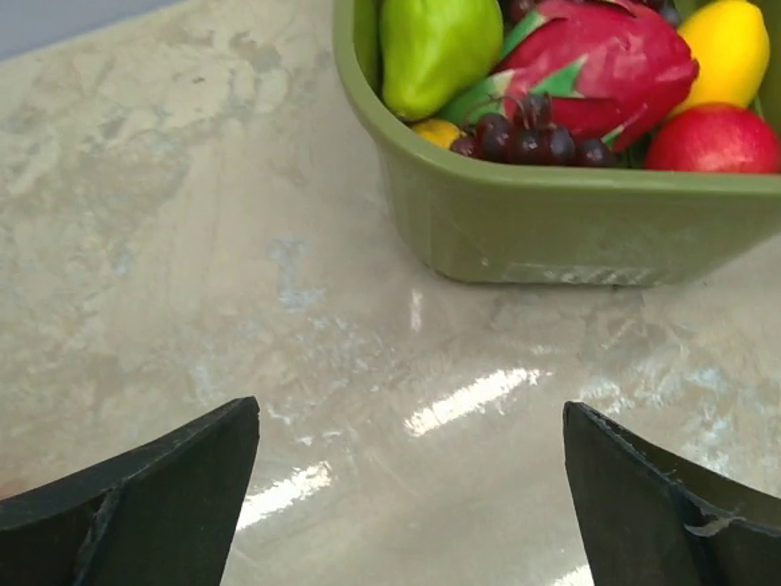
Answer: to be horizontally centred in the photo, the red apple at (716,137) moves left.
The red apple at (716,137) is the target; the vertical direction the yellow lemon at (725,34) needs to travel in the image is down.
To be in the horizontal centre of the wrist-camera image, the yellow lemon at (725,34) would need to be nudged to the left.
